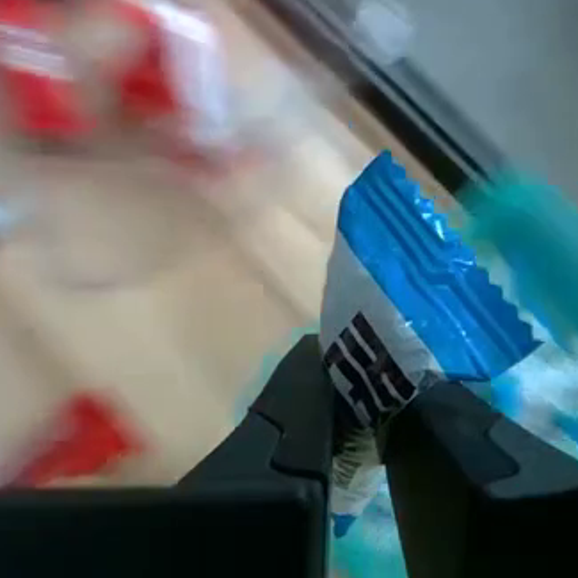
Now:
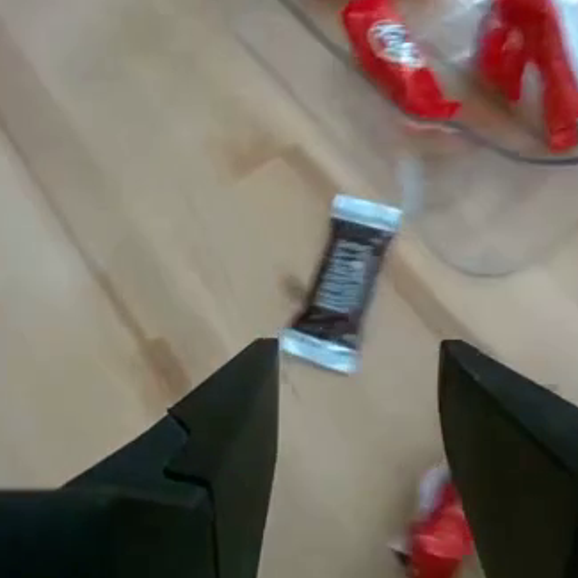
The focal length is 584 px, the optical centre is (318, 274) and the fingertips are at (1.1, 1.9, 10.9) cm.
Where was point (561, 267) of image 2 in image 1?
[166, 289]
